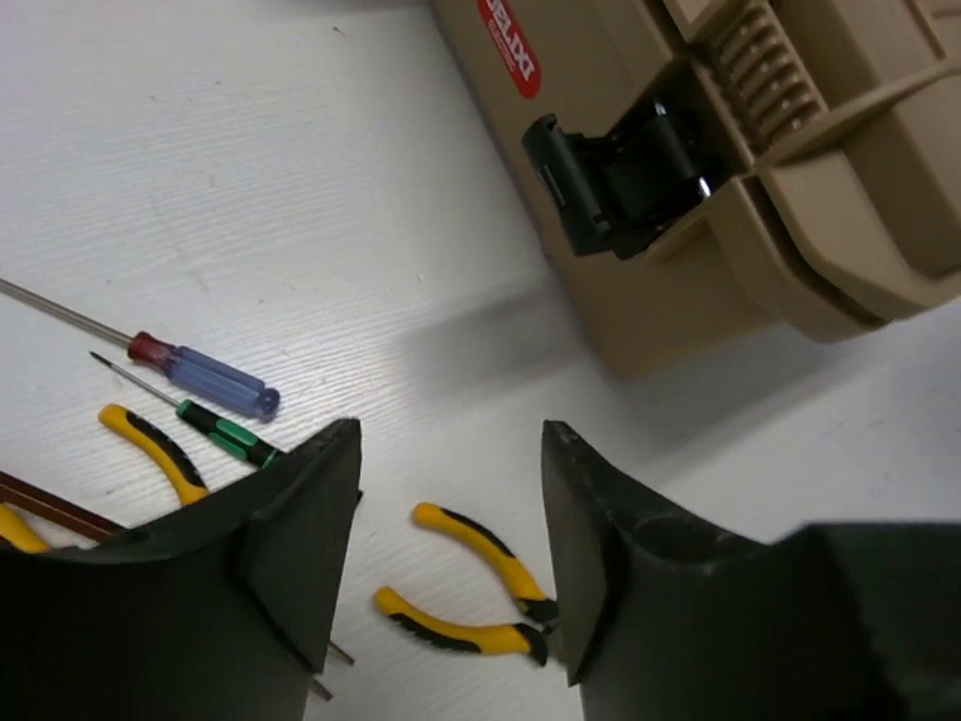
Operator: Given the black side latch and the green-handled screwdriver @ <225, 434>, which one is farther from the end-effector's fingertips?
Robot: green-handled screwdriver
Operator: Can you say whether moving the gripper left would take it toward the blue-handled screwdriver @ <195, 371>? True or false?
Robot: true
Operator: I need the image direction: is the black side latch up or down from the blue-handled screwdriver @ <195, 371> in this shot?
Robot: up
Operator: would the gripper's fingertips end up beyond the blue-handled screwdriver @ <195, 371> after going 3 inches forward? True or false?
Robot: false
